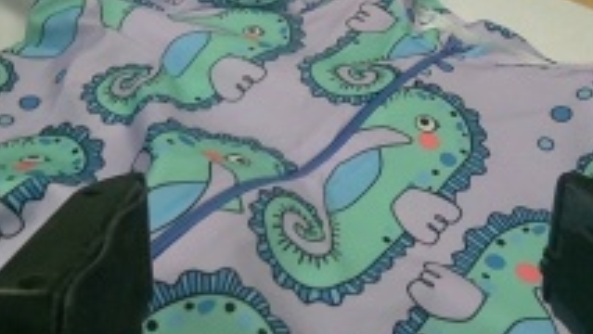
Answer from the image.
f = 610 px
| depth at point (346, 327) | 17.3 centimetres. |
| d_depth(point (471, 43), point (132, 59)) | 4.5 centimetres. |
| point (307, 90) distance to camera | 25.0 centimetres. |
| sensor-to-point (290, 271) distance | 17.8 centimetres. |
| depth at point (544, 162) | 23.3 centimetres. |
